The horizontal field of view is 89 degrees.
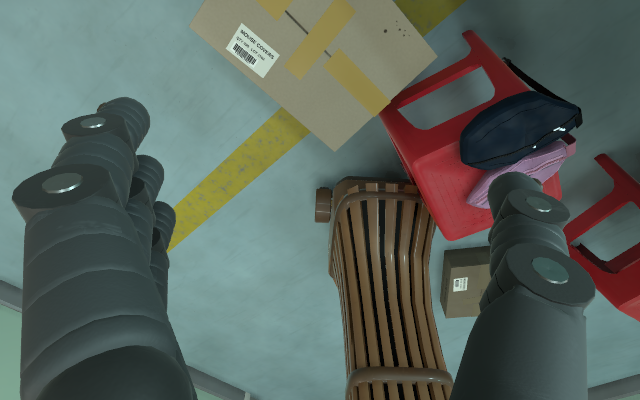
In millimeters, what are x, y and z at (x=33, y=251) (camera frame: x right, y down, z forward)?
(-49, 9, 56)

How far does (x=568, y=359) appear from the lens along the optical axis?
0.066 metres

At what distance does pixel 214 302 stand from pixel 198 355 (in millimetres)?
586

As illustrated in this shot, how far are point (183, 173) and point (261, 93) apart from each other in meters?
0.465

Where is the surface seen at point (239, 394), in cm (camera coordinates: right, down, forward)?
(-57.4, 138.7, 234.2)

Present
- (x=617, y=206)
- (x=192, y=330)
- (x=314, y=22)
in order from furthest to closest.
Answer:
(x=192, y=330) → (x=617, y=206) → (x=314, y=22)

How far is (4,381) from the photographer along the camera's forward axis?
4.938 ft

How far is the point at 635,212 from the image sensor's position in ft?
4.533

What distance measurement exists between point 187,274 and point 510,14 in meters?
1.670

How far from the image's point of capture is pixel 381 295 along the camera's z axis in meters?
0.941

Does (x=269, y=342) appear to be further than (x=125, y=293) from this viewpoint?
Yes

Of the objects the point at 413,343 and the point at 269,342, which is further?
the point at 269,342

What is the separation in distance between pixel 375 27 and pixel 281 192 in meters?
0.814

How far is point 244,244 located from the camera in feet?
4.976

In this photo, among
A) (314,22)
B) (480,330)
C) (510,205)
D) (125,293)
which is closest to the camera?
(125,293)

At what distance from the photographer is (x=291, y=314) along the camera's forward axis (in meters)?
1.831

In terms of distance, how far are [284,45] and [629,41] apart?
1.080 m

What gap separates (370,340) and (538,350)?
0.860 metres

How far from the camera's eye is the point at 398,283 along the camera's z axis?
3.217ft

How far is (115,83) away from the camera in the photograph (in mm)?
1088

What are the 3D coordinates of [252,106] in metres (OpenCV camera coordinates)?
(-0.232, -0.321, 1.129)

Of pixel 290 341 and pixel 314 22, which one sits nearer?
pixel 314 22

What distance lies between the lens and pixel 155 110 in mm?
1141
